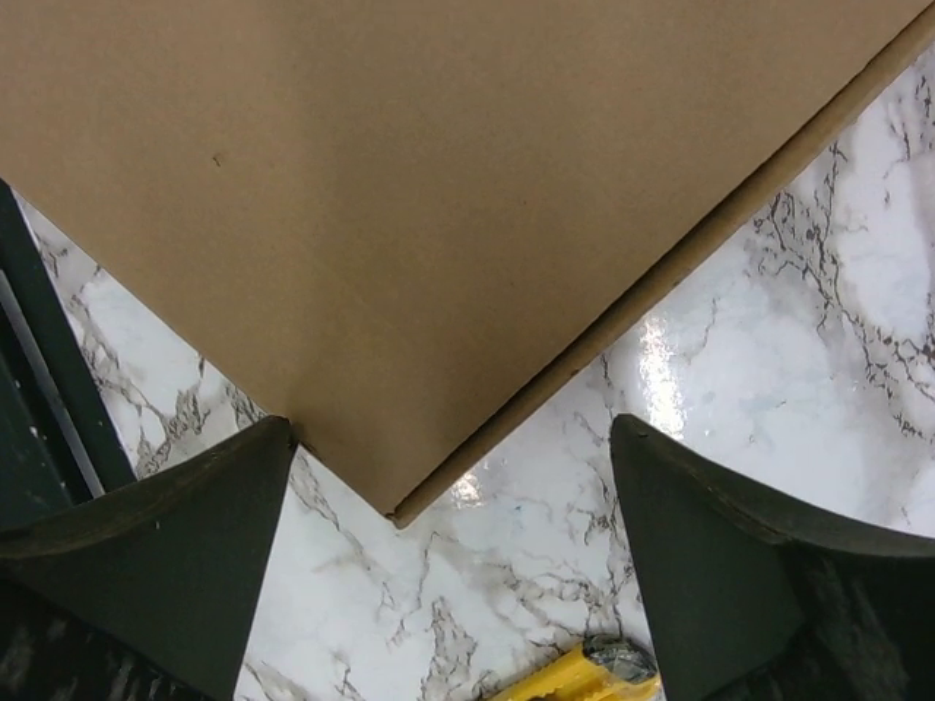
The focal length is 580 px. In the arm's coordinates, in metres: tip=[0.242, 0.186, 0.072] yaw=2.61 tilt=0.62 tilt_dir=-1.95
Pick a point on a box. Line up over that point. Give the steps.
Box: at (401, 211)
Where the gripper would land: (447, 429)
Gap right in the picture ≈ -0.008 m
Gap up in the picture ≈ 0.055 m
Picture right, in the arm's axes = (cos(yaw), sin(yaw)) = (cos(2.61), sin(2.61)) = (-0.862, 0.507)
Picture up, in the arm's axes = (-sin(yaw), cos(yaw)) = (-0.507, -0.862)
Move = gap right · picture right + gap up · picture up = -0.008 · (-0.862, 0.507) + 0.055 · (-0.507, -0.862) = (-0.021, -0.051) m
Goal = tip + move = (0.242, 0.186) + (-0.021, -0.051) = (0.221, 0.135) m
Distance to move = √((-0.021)² + (-0.051)²) = 0.055 m
Lined up before moving (within 0.02 m)? 0.055 ≥ 0.02, so no
